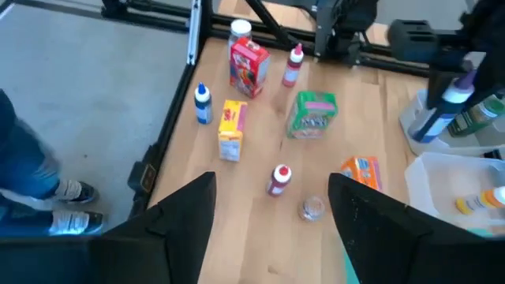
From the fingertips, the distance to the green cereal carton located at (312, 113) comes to three hundred ninety-seven millimetres.
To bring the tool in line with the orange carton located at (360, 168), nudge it right.
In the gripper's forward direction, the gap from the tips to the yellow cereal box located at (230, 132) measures three hundred eleven millimetres.
